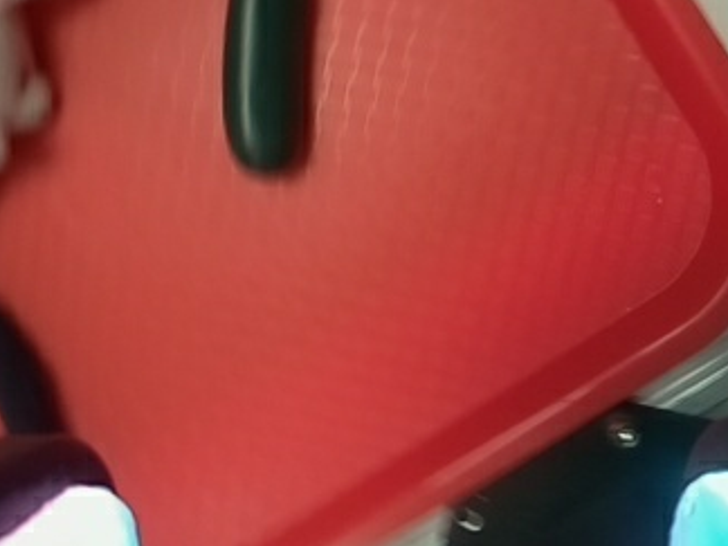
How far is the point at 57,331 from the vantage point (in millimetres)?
275

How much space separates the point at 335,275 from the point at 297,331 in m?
0.025

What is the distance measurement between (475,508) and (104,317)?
0.148 metres

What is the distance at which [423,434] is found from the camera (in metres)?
0.268

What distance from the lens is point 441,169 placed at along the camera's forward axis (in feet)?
0.825

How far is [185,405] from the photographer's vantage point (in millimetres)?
275

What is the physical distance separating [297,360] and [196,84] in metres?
0.104

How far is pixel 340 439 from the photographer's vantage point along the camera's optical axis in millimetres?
271

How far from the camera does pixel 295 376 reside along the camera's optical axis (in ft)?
0.882

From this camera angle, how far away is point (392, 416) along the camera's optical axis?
0.879 feet

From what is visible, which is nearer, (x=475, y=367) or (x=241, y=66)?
(x=241, y=66)

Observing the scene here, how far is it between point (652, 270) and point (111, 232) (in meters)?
0.190

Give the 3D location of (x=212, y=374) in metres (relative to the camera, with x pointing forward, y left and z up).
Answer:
(0.272, 0.055, -0.037)

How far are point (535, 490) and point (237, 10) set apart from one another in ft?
0.602

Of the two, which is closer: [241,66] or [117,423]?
[241,66]

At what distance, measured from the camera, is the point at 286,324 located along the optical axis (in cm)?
26.6

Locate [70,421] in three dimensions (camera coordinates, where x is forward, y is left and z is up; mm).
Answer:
(280, 110, -56)

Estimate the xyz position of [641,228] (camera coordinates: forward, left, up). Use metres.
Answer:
(0.248, -0.094, 0.015)

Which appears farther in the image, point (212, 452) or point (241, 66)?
point (212, 452)

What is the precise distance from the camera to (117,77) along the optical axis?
0.842ft

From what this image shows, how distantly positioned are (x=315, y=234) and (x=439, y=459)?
0.290 feet
